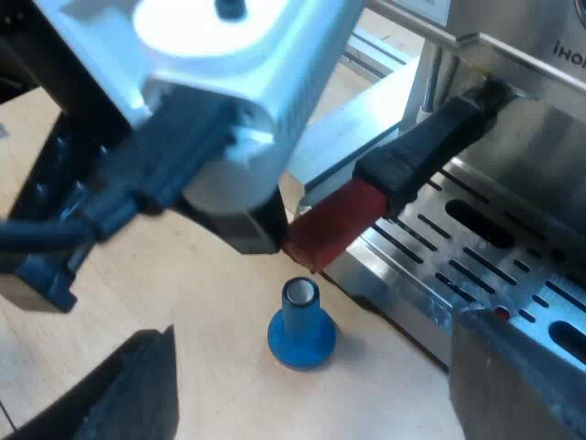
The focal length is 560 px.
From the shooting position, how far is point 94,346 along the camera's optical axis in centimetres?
41.8

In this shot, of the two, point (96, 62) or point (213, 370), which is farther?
point (213, 370)

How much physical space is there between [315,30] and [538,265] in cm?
33.8

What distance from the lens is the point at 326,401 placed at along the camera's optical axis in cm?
39.0

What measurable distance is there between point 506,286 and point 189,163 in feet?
1.09

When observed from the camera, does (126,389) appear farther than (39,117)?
No

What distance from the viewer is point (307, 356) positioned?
15.53 inches

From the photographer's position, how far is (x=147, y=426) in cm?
9.8

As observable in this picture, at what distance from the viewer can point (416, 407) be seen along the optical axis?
0.39 metres

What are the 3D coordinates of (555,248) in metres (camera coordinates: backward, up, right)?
(-0.398, -0.013, 0.179)

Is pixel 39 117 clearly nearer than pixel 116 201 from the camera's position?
No

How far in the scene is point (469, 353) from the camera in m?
0.11

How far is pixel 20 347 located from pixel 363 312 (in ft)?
0.84

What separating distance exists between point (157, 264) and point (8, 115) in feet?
0.85

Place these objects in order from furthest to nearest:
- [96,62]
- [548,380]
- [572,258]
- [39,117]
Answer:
[39,117], [572,258], [96,62], [548,380]

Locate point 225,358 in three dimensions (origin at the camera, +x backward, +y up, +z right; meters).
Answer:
(-0.411, -0.094, -0.055)

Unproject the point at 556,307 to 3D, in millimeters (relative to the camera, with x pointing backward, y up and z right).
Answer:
(-370, -50, 167)

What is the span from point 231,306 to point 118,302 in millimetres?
89

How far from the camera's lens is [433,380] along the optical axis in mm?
398

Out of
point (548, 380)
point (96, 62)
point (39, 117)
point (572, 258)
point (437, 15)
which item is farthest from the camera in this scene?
point (39, 117)

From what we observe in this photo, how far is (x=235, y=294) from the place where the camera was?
44.4 cm

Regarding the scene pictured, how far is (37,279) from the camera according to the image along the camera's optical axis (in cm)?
14.4

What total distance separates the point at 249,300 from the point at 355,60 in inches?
12.16
